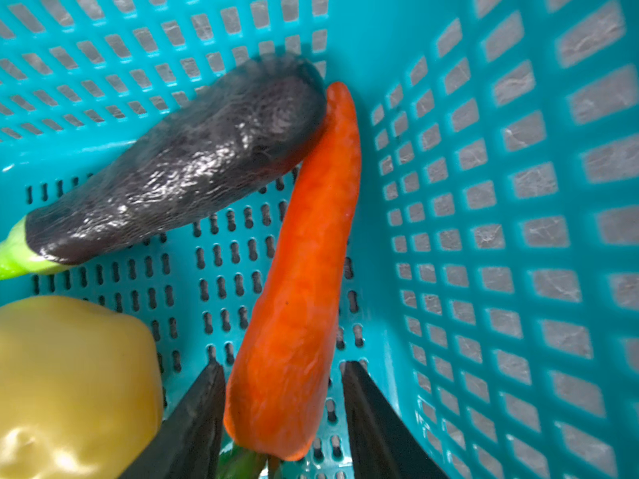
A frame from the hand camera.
Should a centred tool travel away from or towards the right side of the frame to grab the dark eggplant?
Away from.
To centre the dark eggplant, which direction would be counterproductive to pan, right or left?
Right.
